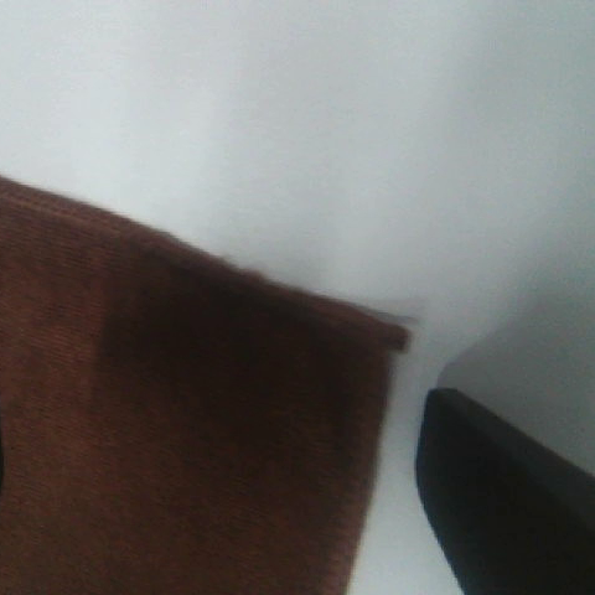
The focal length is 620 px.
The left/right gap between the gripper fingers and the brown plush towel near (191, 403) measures 0.4 centimetres left.
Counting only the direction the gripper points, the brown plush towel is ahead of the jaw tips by 1.1 centimetres.
